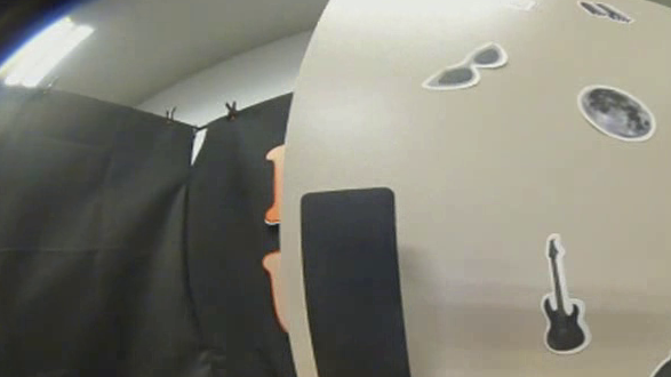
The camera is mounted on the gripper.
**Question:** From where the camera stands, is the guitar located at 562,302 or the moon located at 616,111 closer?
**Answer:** The guitar

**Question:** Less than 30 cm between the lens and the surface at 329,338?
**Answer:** Yes

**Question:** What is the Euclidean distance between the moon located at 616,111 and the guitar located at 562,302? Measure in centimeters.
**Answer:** About 12.7 cm

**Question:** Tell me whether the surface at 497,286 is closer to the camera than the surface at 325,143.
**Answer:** Yes

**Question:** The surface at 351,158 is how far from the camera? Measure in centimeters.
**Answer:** About 16.9 cm

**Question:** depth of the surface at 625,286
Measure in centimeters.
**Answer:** About 10.8 cm

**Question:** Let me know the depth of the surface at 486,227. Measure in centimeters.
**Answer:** About 13.8 cm

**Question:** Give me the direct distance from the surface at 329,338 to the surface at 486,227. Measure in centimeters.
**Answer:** About 8.4 cm

